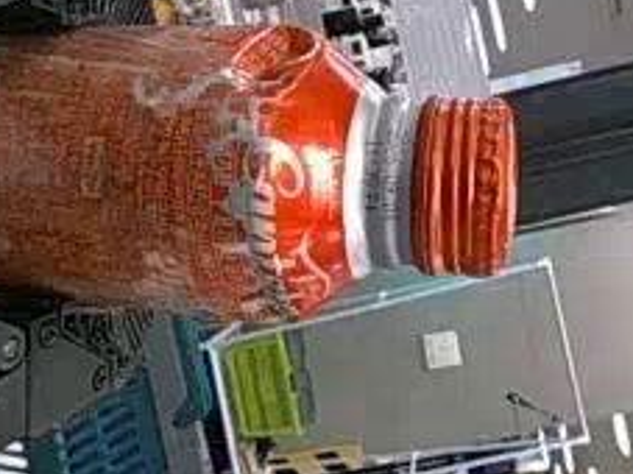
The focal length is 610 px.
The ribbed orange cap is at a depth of 13.0 cm.
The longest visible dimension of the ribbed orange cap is 4.0 cm.
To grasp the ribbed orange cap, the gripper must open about 2.2 cm.
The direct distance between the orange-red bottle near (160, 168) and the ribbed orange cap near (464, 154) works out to 6.3 cm.
